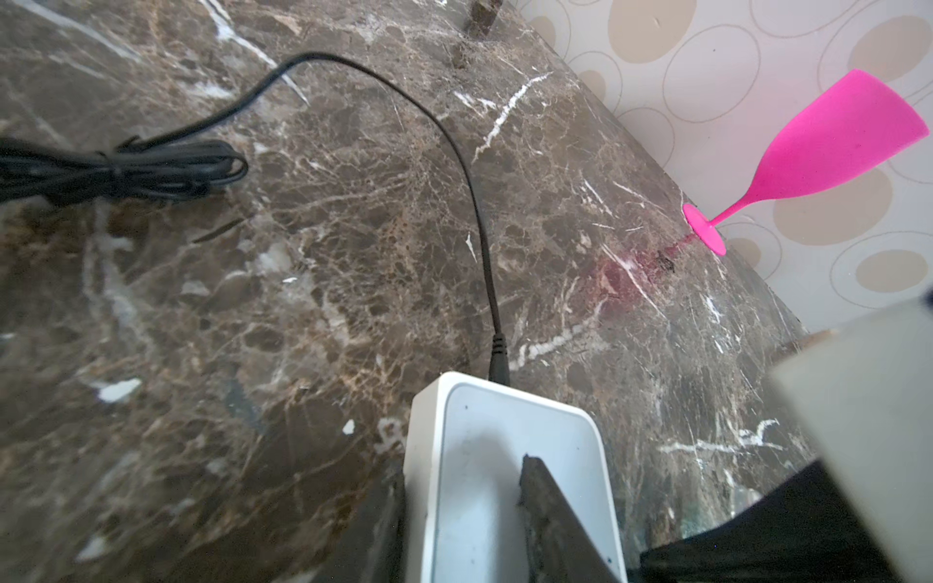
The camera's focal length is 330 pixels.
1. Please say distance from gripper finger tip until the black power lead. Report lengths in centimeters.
12.8
